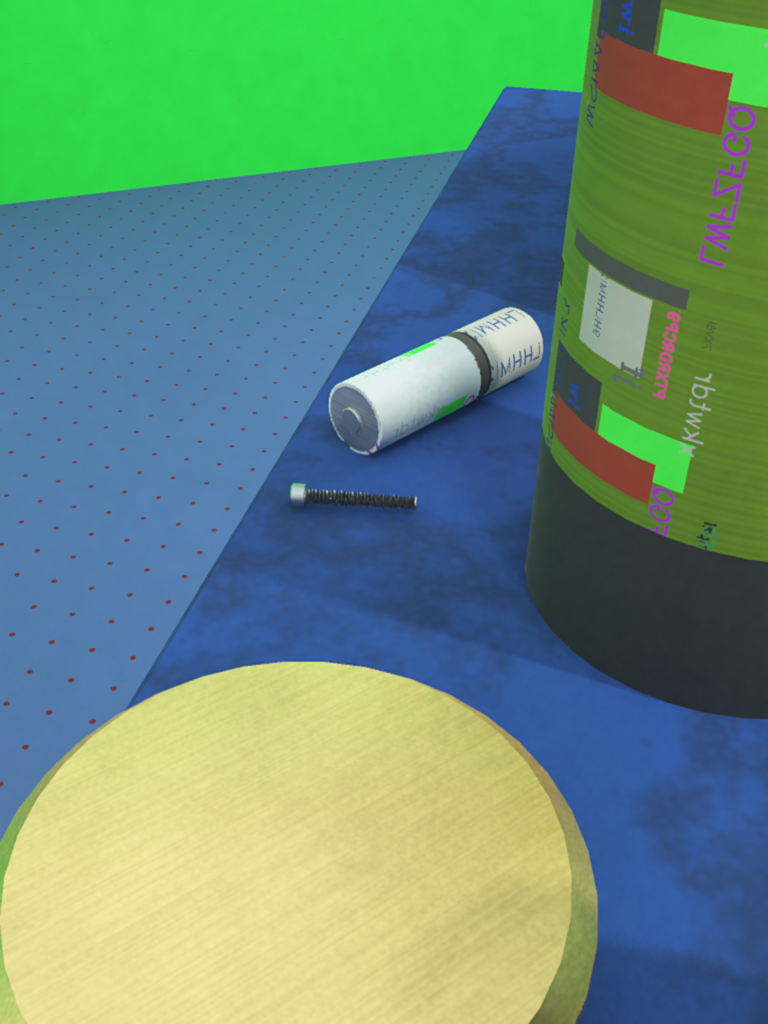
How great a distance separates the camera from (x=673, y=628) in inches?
8.32

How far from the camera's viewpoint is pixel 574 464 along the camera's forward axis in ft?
0.70

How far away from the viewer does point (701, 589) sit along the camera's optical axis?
0.20 m

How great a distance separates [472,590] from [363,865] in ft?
0.36

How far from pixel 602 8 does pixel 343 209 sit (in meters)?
2.50

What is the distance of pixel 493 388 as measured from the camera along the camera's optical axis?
0.32 meters

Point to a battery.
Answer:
[434,380]

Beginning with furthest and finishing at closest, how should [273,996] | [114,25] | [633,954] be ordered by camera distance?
[114,25], [633,954], [273,996]

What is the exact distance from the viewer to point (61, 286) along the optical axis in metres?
2.20

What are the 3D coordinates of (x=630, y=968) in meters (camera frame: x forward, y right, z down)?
(0.173, 0.040, 0.074)

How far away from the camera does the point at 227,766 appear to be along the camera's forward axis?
0.527 ft

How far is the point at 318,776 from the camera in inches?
6.28

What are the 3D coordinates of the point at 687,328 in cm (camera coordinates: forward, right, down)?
(17.9, 5.1, -3.1)

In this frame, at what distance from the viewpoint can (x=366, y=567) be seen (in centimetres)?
25.6

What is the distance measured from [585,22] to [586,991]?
3167 mm

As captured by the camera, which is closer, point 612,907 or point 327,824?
point 327,824

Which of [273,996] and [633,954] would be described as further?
[633,954]

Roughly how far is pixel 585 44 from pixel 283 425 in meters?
1.81
